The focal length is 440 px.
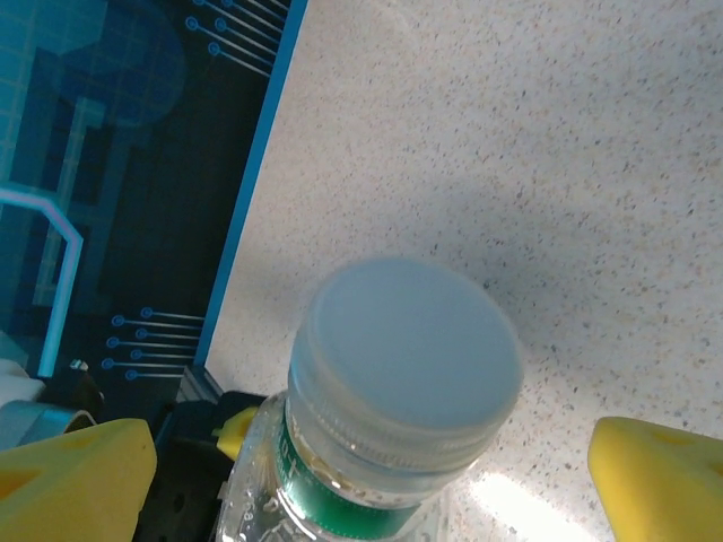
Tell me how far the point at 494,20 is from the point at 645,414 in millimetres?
334

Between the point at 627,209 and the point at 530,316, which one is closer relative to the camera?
the point at 627,209

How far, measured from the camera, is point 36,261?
0.607 metres

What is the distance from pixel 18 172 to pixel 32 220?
64 mm

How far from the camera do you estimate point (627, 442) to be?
0.081 meters

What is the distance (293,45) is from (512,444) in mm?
640

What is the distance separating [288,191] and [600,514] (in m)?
0.493

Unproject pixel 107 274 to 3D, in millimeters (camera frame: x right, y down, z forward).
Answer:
(-386, -1, 663)

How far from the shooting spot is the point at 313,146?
1.882 ft

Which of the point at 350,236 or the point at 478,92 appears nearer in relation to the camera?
the point at 478,92

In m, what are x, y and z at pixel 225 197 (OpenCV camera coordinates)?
(-0.231, -0.132, 0.739)

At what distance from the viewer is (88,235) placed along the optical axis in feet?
2.084

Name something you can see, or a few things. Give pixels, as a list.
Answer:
- pale cap [407,363]

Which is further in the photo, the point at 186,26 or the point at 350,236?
the point at 186,26

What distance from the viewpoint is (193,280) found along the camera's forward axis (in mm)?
745

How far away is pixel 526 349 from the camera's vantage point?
31.3 centimetres

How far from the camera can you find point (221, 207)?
29.19 inches

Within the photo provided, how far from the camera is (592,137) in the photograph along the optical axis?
30.2cm
